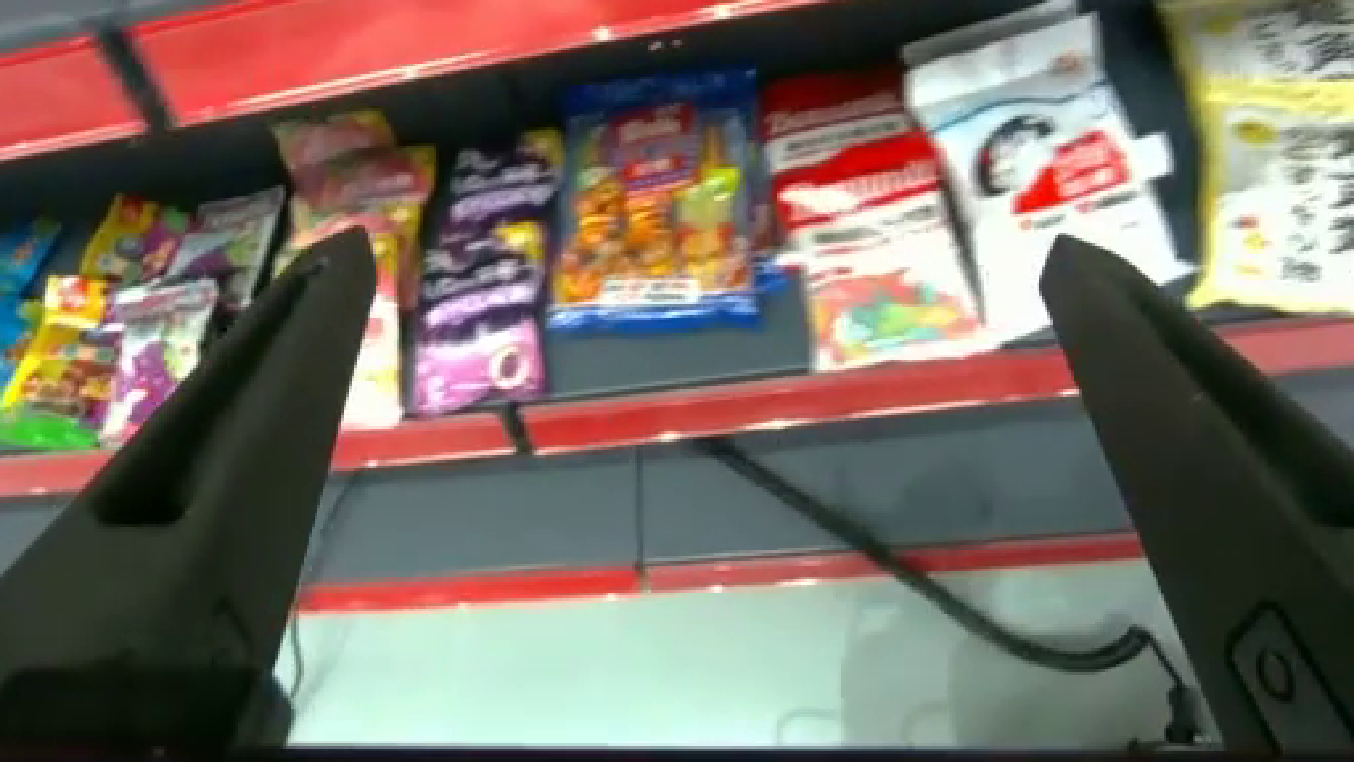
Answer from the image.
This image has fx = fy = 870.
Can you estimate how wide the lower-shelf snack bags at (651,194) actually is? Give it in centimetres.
Approx. 16.1 cm
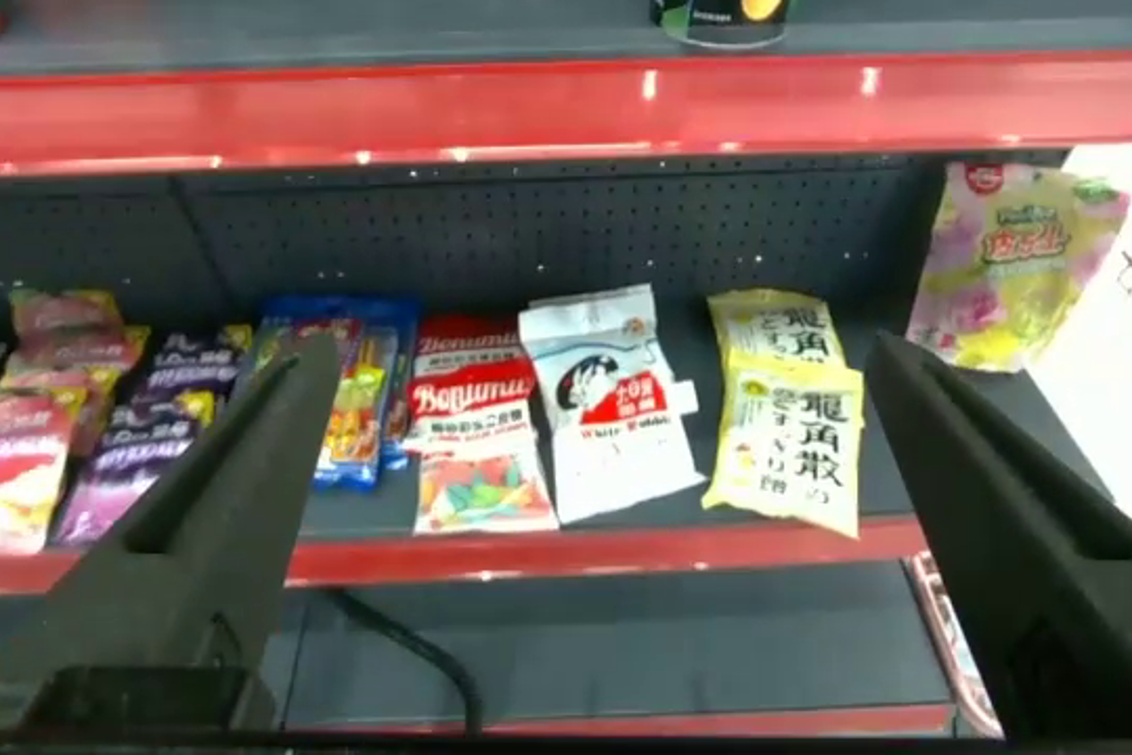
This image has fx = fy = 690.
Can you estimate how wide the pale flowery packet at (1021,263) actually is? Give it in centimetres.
Approx. 15.6 cm
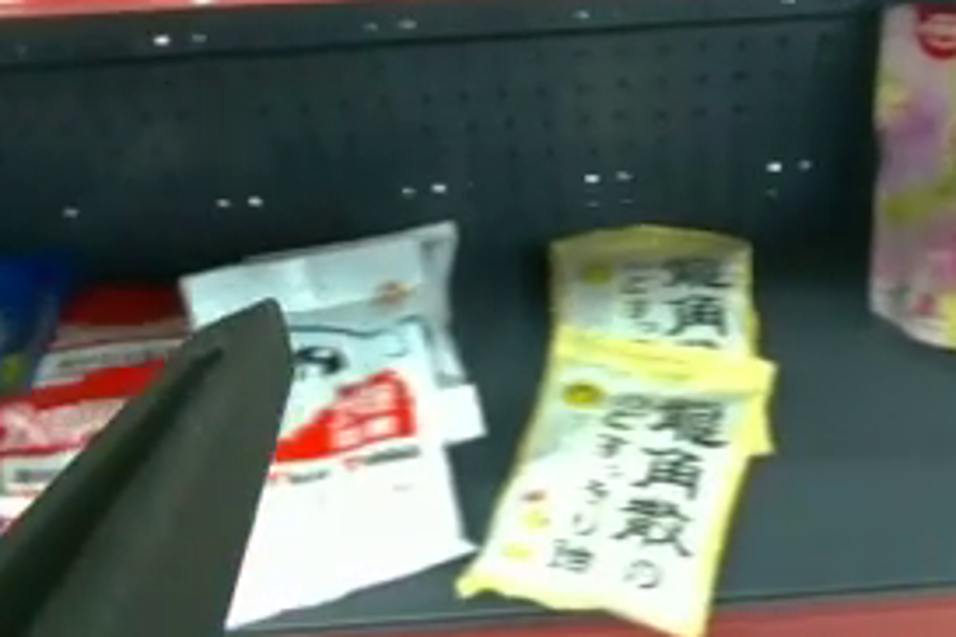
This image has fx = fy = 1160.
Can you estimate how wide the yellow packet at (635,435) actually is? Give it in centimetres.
Approx. 12.5 cm
